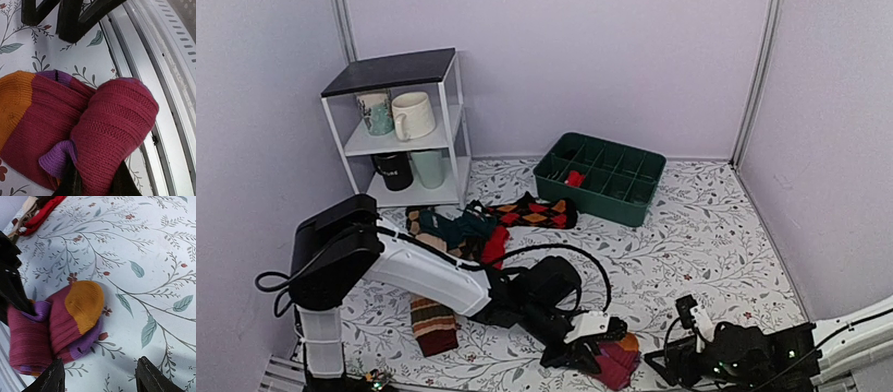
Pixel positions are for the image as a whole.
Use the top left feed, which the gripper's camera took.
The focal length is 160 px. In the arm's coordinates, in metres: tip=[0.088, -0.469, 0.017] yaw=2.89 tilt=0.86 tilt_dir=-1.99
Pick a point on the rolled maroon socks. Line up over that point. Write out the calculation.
Rolled maroon socks: at (89, 125)
Where the gripper would land: (92, 159)
Offset right in the image: about -0.009 m
Offset up in the image: about 0.022 m
Image right, in the arm's axes = (cos(yaw), sin(yaw)) = (cos(2.89), sin(2.89)) = (-0.969, 0.249)
Image up, in the arm's axes = (-sin(yaw), cos(yaw)) = (-0.249, -0.969)
Move = offset right * image right + offset up * image up = -0.009 * (-0.969, 0.249) + 0.022 * (-0.249, -0.969) = (0.003, -0.024) m
Goal = tip + move = (0.088, -0.469) + (0.003, -0.024) = (0.091, -0.493) m
Distance to move = sqrt(0.003^2 + (-0.024)^2) = 0.024 m
Lined up to begin with (within 0.02 m)? 0.024 >= 0.02, so no
